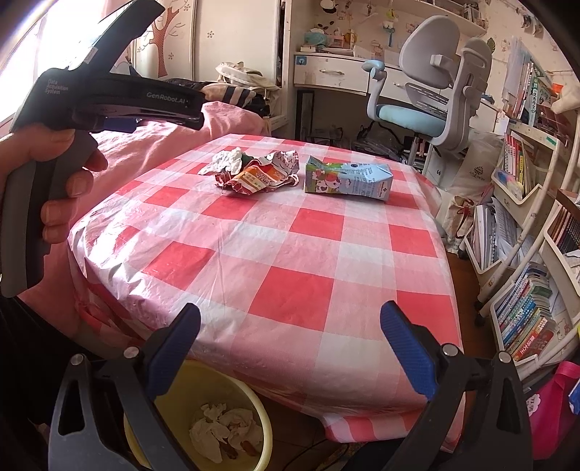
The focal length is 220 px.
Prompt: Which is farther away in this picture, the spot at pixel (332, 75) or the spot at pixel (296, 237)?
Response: The spot at pixel (332, 75), by depth.

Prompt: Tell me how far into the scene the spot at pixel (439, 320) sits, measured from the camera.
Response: That's 147 mm.

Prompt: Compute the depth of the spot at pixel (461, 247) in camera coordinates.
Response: Roughly 830 mm from the viewpoint.

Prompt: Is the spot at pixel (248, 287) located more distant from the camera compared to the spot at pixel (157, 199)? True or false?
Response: false

